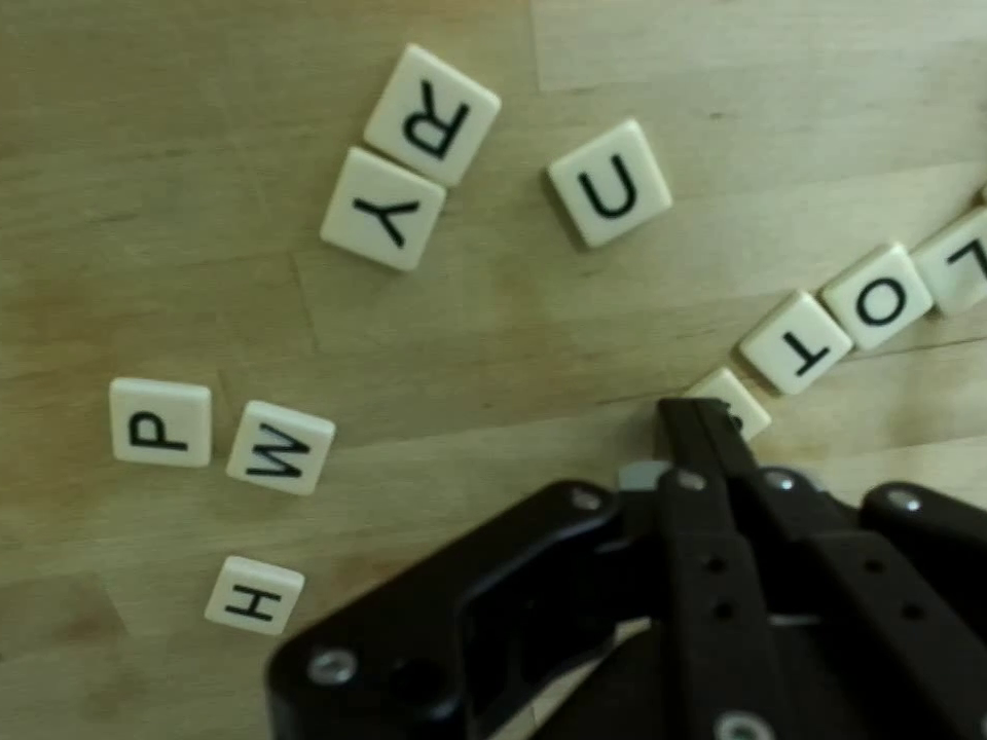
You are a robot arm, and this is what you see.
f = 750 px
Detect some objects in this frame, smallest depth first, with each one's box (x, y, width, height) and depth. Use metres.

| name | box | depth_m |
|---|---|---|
| white letter tile | [364, 45, 137, 142] | 0.133 |
| white letter tile | [320, 147, 126, 124] | 0.140 |
| white letter tile | [548, 119, 124, 129] | 0.144 |
| white letter tile | [109, 378, 103, 90] | 0.156 |
| white letter tile | [226, 401, 109, 94] | 0.162 |
| white letter tile | [821, 244, 112, 105] | 0.163 |
| white letter tile | [739, 291, 114, 104] | 0.166 |
| white letter tile | [205, 556, 100, 79] | 0.180 |

